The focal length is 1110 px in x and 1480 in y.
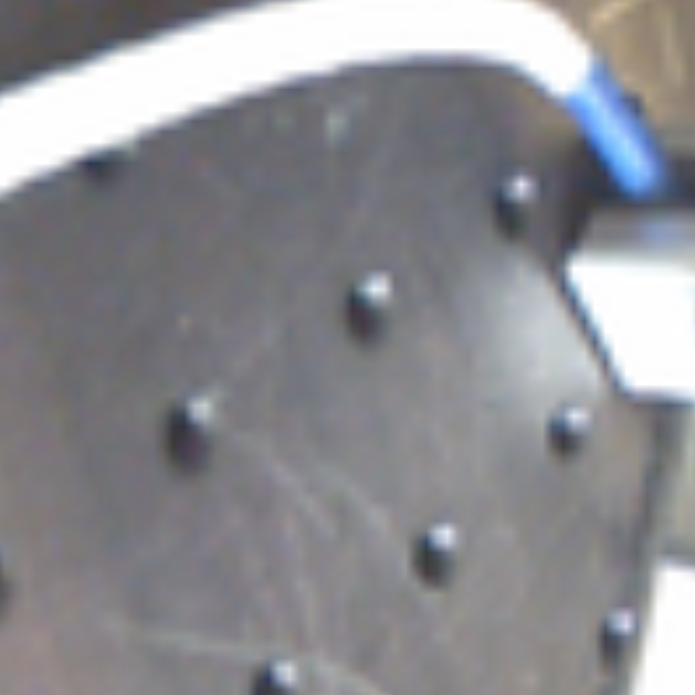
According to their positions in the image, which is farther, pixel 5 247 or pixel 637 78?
pixel 637 78

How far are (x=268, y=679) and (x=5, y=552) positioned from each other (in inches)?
1.36

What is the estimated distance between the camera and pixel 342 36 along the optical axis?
11.5cm

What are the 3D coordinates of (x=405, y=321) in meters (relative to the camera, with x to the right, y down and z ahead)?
(0.007, -0.002, 0.136)

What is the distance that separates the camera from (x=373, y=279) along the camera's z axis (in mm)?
133

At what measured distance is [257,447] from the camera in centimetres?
12.5

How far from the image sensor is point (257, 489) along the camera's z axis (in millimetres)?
125

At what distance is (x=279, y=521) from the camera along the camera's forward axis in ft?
0.416

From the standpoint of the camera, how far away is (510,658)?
0.482ft

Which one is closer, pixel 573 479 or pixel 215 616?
pixel 215 616

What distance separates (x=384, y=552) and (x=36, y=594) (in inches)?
1.73

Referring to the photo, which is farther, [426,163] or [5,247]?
[426,163]

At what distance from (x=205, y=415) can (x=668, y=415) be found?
77mm

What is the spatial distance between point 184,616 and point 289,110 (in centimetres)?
4.5

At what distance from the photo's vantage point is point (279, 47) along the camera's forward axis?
0.112m

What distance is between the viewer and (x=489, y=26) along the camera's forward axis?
0.120 meters

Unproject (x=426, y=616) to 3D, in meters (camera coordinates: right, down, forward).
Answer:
(0.010, 0.026, 0.139)
